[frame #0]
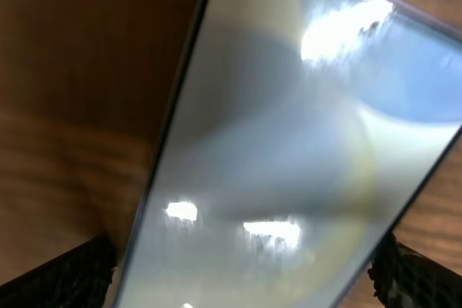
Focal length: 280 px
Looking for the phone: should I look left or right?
right
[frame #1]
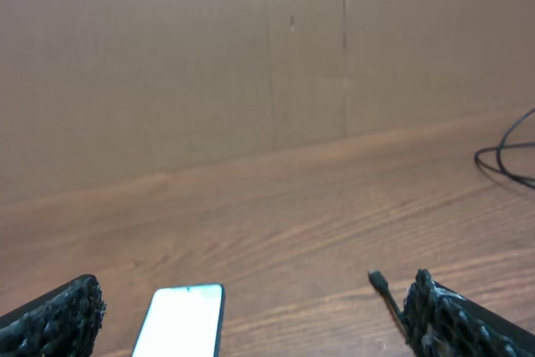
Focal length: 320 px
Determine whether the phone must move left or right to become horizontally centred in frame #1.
right
